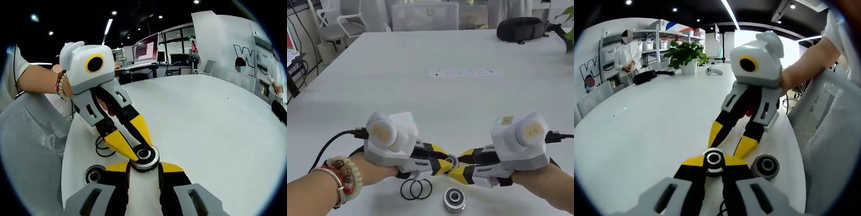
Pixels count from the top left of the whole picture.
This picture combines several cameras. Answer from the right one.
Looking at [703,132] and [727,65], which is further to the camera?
[727,65]

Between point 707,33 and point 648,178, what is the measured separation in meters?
6.408

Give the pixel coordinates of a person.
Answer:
(627,56)

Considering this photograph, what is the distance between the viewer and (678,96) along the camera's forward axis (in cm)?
34.9

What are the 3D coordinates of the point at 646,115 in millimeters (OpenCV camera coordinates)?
(-214, 22, 238)

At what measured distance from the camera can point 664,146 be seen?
0.509ft

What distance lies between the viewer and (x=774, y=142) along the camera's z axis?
0.529ft

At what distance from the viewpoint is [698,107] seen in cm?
27.7

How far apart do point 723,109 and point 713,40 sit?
19.806ft

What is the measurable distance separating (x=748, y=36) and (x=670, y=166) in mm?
6029

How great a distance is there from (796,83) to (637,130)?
0.421 metres

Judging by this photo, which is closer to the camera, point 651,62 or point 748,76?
point 748,76

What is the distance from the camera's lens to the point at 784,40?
3559mm

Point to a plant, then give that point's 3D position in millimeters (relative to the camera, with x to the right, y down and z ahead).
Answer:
(686, 54), at (-229, -397, 623)

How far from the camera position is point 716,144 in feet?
0.483

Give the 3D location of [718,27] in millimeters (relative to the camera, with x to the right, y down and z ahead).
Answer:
(80, -4521, 4178)

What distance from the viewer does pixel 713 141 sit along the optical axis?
0.477 ft

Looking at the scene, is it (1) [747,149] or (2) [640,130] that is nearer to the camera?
(1) [747,149]

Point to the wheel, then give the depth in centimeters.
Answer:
(714, 159), 12.6 centimeters

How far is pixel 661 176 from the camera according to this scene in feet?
0.338
